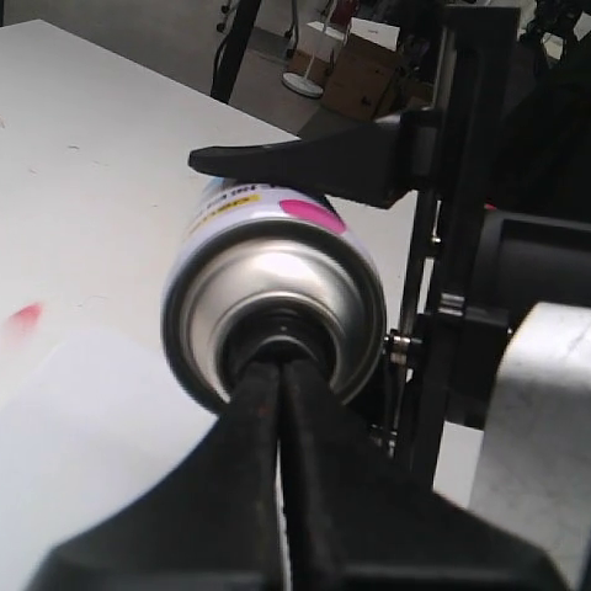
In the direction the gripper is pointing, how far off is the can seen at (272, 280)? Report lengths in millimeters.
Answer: 33 mm
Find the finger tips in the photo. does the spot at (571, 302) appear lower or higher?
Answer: higher
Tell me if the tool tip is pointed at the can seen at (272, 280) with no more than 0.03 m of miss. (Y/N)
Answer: Y
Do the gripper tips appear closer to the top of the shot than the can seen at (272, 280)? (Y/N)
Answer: N
